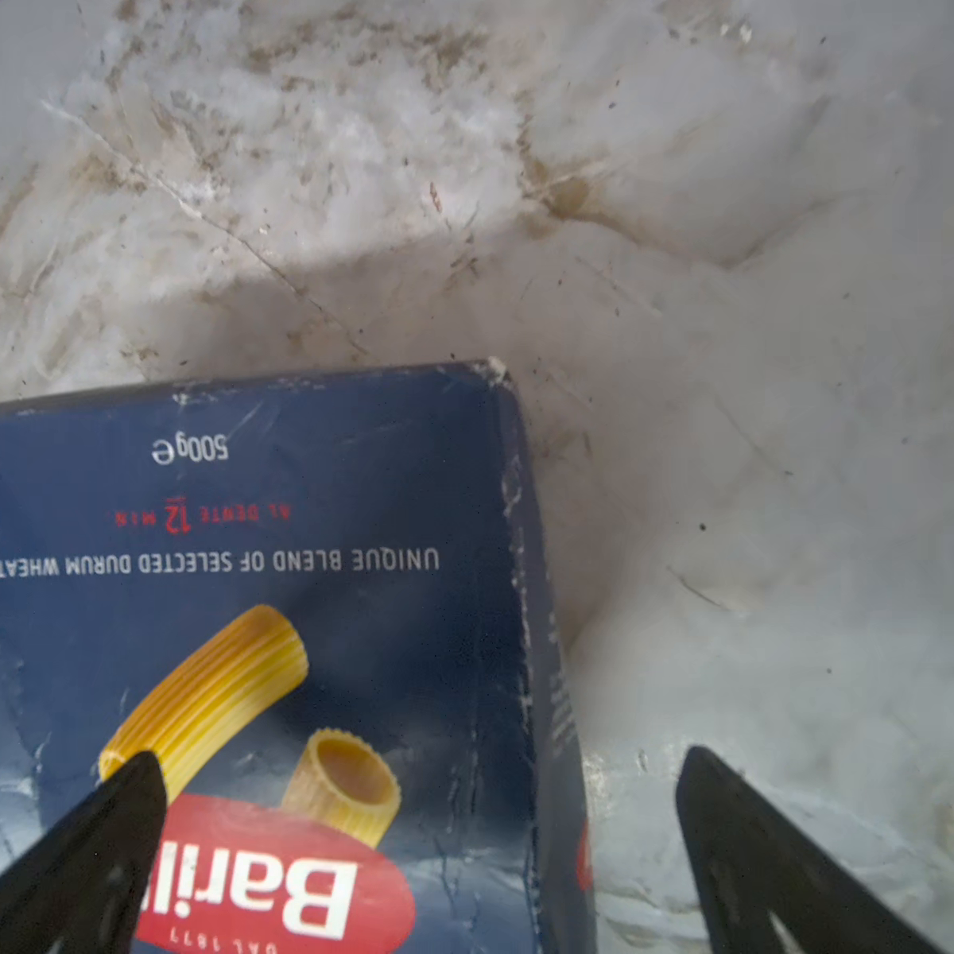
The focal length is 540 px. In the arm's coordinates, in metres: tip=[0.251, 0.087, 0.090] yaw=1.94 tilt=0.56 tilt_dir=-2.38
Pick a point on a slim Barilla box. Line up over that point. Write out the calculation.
Slim Barilla box: at (246, 584)
Spot straight below the gripper: (435, 758)
Error right in the picture ≈ -0.040 m
Error up in the picture ≈ 0.029 m
Picture right, in the arm's axes = (cos(yaw), sin(yaw)) = (cos(1.94), sin(1.94)) = (-0.361, 0.933)
Picture up, in the arm's axes = (-sin(yaw), cos(yaw)) = (-0.933, -0.361)
Move = error right × picture right + error up × picture up = -0.040 × (-0.361, 0.933) + 0.029 × (-0.933, -0.361) = (-0.013, -0.048) m
New position = tip + move = (0.251, 0.087) + (-0.013, -0.048) = (0.238, 0.039) m
Distance to move = √((-0.013)² + (-0.048)²) = 0.050 m
Lined up before moving (within 0.02 m)? 0.050 ≥ 0.02, so no
